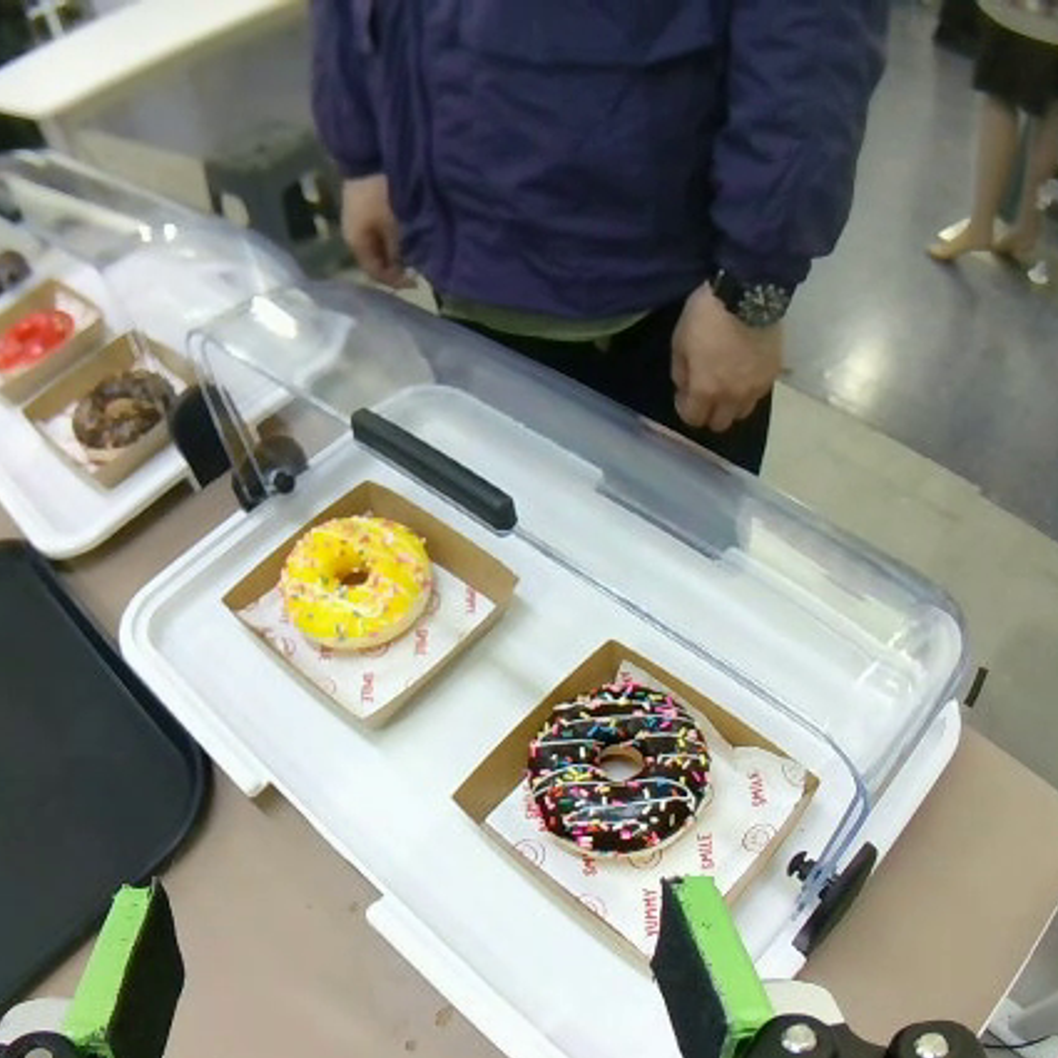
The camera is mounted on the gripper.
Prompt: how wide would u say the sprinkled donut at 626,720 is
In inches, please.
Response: Approximately 3.5 inches

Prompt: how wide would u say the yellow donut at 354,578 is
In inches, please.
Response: Approximately 3.6 inches

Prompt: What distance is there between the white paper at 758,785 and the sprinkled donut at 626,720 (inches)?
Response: Approximately 3.0 inches

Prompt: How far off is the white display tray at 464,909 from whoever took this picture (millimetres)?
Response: Approximately 446 millimetres

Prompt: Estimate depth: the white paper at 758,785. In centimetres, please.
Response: Approximately 44.3 centimetres

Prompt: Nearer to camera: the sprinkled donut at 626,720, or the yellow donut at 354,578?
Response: The sprinkled donut

